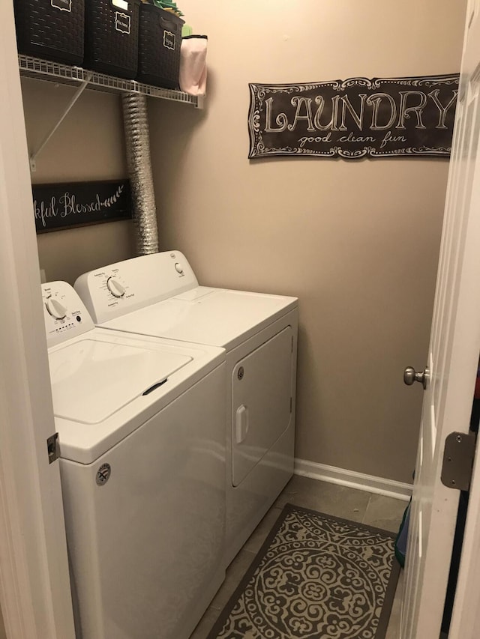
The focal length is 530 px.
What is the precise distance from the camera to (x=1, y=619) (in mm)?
1151

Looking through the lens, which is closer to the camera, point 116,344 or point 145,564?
point 145,564

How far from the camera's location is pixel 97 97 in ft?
7.46

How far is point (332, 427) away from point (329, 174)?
3.94 ft

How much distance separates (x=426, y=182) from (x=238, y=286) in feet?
3.20

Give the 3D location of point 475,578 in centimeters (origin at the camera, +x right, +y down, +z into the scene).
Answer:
(35, 38, 78)

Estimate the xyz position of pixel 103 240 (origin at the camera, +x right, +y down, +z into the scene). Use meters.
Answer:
(-0.62, -0.36, 2.42)

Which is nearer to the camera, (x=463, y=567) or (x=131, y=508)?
(x=463, y=567)

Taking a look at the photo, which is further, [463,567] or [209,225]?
[209,225]

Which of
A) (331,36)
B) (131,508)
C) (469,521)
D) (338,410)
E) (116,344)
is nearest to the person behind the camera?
(469,521)

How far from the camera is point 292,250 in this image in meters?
2.44

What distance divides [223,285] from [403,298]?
0.87 m

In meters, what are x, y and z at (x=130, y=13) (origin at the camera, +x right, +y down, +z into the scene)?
(-0.38, -1.08, 1.85)

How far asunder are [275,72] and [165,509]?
1.82 metres

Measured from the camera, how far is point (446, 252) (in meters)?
1.31

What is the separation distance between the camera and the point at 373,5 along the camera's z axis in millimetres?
2061

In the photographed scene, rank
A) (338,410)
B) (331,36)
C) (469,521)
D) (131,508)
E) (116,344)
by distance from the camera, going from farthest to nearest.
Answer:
(338,410), (331,36), (116,344), (131,508), (469,521)

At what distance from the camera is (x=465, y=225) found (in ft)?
2.86

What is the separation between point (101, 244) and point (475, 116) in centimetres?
187

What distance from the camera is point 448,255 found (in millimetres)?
1232

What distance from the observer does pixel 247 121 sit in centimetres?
237

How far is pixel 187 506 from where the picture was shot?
163 centimetres

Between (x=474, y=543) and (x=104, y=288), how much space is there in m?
1.64
